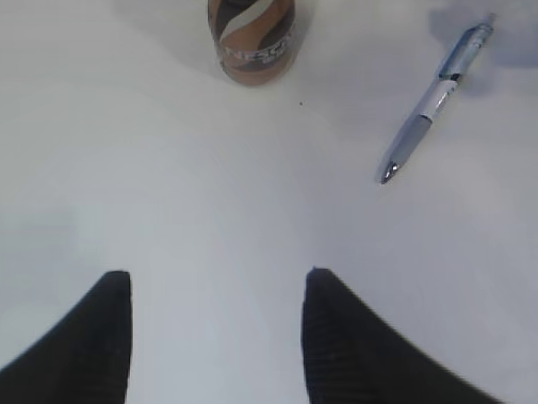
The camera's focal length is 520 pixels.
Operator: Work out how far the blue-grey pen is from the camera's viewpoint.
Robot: 37.6 centimeters or so.
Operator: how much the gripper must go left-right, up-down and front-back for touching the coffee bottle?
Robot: Move 2.2 centimeters right, 5.4 centimeters up and 21.0 centimeters forward.
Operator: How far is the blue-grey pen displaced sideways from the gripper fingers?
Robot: Should be 17.3 centimeters right.
